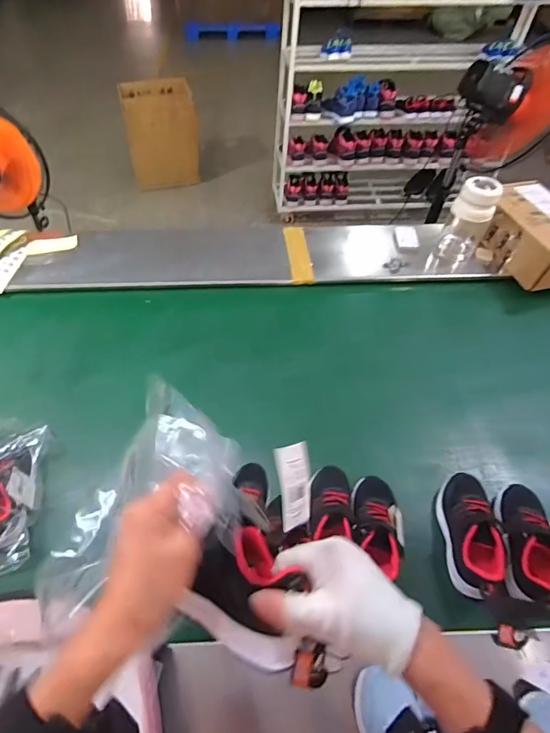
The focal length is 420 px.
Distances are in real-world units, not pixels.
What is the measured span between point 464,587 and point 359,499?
19.0 cm

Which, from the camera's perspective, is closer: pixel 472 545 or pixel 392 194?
pixel 472 545

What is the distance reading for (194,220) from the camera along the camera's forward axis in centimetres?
245.5

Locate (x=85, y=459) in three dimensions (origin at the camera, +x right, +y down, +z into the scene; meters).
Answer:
(-0.395, 0.189, 0.862)

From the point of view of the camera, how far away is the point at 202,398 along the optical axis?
1.21m

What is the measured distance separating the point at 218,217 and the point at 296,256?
1.45m

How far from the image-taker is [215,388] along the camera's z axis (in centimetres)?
121.9

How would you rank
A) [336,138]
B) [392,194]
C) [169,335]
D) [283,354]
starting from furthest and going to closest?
[392,194] > [336,138] > [283,354] > [169,335]

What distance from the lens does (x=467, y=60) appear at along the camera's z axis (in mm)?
1811

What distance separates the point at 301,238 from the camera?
118.5cm

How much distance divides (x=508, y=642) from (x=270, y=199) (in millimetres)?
2110

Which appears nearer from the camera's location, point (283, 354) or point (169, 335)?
point (169, 335)

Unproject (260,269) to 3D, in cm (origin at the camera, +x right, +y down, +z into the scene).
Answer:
(-4.5, -27.0, 114.4)

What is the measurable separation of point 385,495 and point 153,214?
7.364ft

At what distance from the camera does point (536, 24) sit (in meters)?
1.75

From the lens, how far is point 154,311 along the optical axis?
1.05m

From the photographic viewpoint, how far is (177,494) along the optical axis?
0.34m

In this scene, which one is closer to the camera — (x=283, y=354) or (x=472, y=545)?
(x=472, y=545)

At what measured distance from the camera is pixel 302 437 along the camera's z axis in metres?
1.29

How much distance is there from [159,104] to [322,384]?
5.848 feet

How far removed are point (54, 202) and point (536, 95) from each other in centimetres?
214.7

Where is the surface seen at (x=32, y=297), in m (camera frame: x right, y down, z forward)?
(-0.615, -0.175, 1.004)

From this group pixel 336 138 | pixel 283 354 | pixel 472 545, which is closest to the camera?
pixel 472 545
